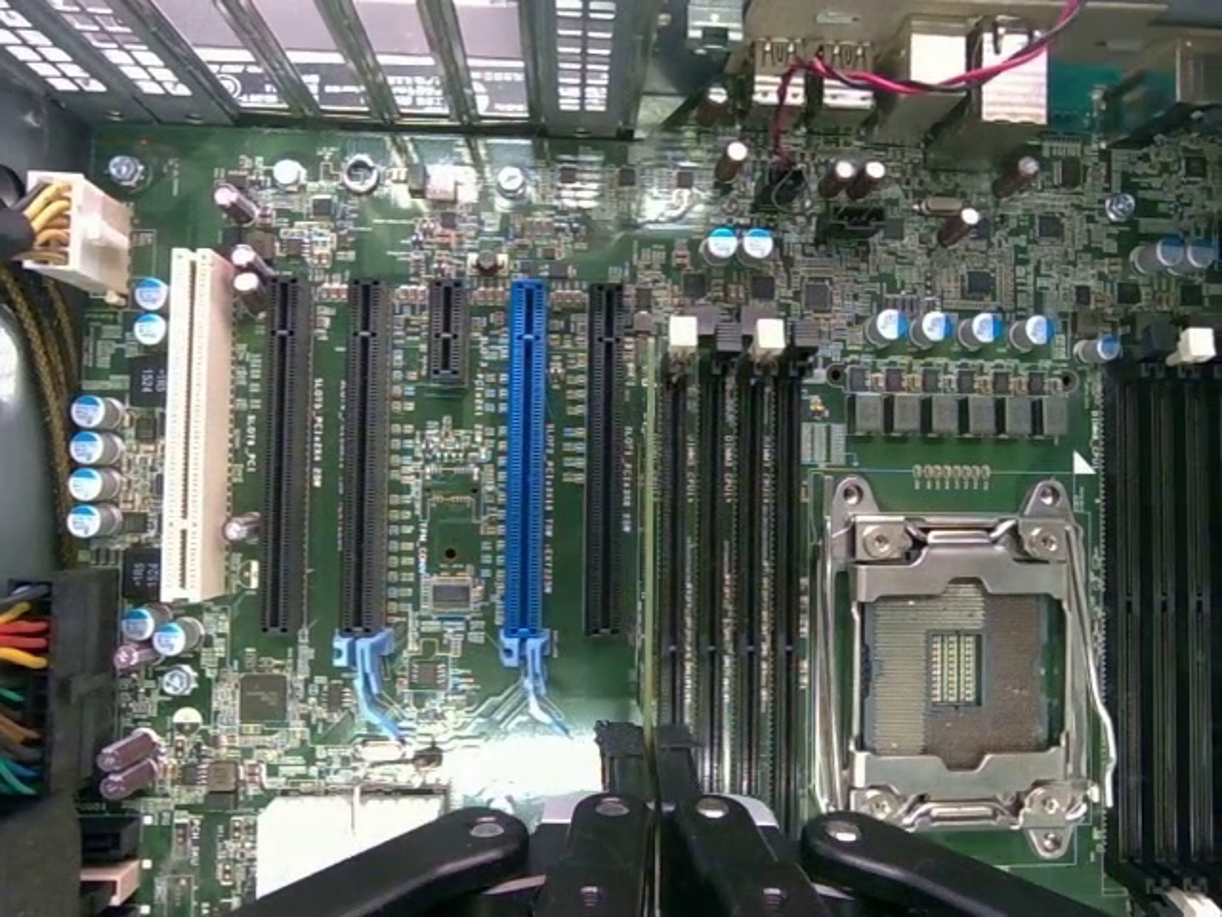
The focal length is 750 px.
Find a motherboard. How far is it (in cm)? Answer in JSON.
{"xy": [516, 444], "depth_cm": 19.1}
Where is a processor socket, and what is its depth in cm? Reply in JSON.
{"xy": [957, 721], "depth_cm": 20.2}
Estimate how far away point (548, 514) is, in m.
0.200
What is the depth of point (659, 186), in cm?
20.5
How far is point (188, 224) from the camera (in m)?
0.197
